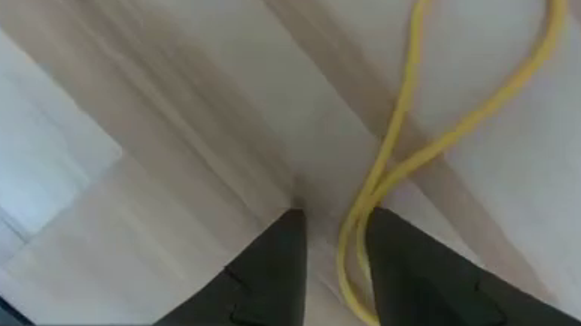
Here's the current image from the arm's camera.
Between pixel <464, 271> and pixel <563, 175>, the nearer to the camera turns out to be pixel <464, 271>.
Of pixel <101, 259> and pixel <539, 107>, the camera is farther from pixel <101, 259>.
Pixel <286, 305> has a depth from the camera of 6.8 centimeters.
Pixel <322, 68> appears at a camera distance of 9.9 centimeters.
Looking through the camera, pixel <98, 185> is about 11.2 centimeters away.
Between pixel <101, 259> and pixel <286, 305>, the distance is 6.9 centimeters.
